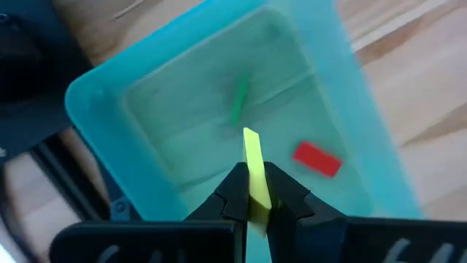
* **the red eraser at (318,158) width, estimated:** 2.3 centimetres
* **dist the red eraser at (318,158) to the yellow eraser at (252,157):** 15.0 centimetres
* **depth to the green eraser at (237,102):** 22.5 centimetres
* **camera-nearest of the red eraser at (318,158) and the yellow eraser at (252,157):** The yellow eraser
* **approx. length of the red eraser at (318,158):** 4.9 centimetres
